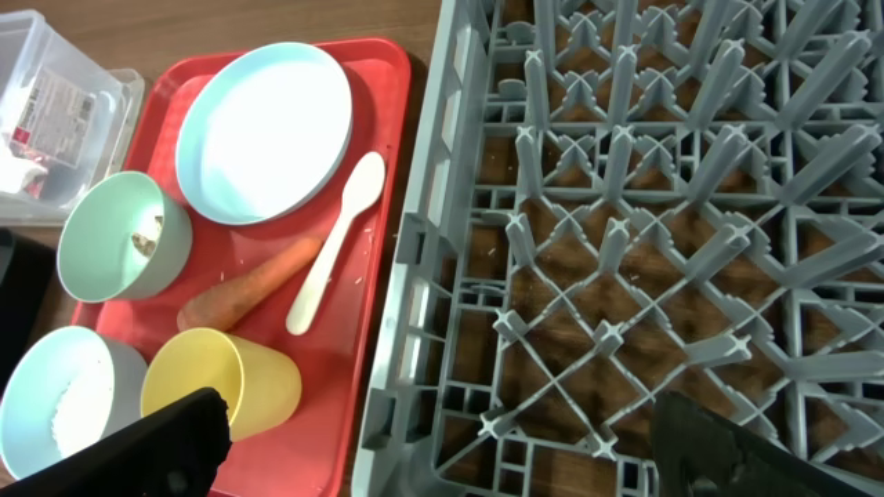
<question>To tow the orange carrot further from the centre of the photo, which side of it should the rope be tied to, right or left?</question>
<answer>Left</answer>
<question>Suppose the lens faces north horizontally: is the orange carrot more to the east or west of the image centre?</question>
<answer>West</answer>
<question>If the yellow cup were moved to the opposite side of the gripper, would it then be to the right of the gripper from the camera's view?</question>
<answer>Yes</answer>
<question>Gripper's leading side when heading for the yellow cup, camera view: left or right?</question>
<answer>Left</answer>
